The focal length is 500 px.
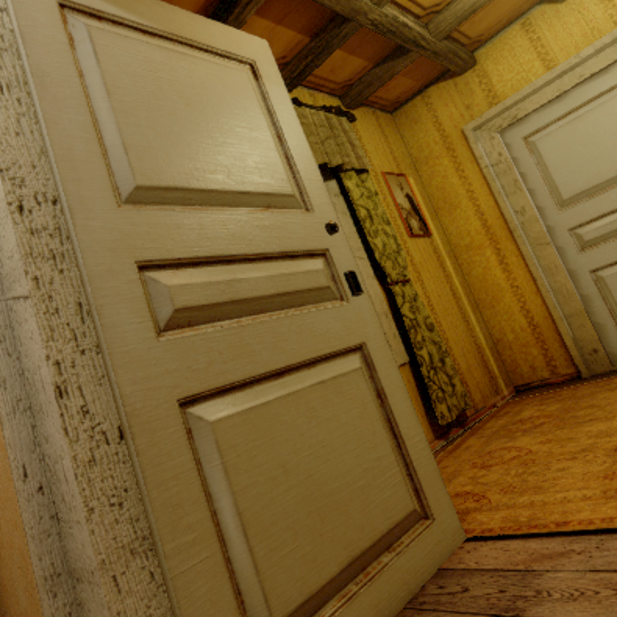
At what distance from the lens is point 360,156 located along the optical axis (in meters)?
3.87

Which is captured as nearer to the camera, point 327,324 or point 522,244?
point 327,324

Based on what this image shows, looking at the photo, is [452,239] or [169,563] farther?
[452,239]

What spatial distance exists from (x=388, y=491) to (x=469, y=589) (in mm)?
334

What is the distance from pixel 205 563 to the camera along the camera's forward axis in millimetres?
1101

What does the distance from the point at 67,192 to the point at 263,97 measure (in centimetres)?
106

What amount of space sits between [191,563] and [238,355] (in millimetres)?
515

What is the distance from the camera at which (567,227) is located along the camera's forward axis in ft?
14.3

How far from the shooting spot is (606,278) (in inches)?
167

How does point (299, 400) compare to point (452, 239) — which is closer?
point (299, 400)

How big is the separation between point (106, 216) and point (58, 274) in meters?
0.20

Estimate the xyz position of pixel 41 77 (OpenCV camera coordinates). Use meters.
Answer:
(-0.70, -0.61, 1.21)

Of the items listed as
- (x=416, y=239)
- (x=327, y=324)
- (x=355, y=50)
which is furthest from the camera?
(x=416, y=239)

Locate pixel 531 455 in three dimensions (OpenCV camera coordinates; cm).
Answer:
(107, 71, 263)

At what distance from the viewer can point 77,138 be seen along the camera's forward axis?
1225 millimetres

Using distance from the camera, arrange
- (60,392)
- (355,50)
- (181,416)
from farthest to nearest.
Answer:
(355,50) → (181,416) → (60,392)

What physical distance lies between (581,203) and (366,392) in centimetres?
340

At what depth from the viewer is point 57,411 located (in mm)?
1006

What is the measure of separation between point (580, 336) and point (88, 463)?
168 inches

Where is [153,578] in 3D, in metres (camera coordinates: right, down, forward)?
(-0.33, 0.56, 1.04)

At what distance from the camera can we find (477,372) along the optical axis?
171 inches

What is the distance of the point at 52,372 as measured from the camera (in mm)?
1017

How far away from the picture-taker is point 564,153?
429 cm
